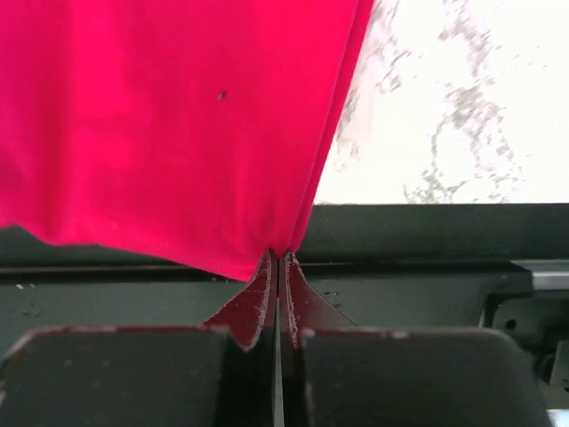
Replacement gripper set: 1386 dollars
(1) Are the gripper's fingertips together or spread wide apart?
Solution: Together
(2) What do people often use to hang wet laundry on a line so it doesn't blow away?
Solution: Clothes pegs
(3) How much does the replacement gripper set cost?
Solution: The replacement gripper set costs 1386 dollars.
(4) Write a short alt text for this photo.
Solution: A robot gripper holds the corner of a bright red cloth above a dark frame and a marbled white surface.
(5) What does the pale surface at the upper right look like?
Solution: White with grey marble-like veins
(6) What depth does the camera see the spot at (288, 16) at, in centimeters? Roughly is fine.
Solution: Depth: 16 cm.
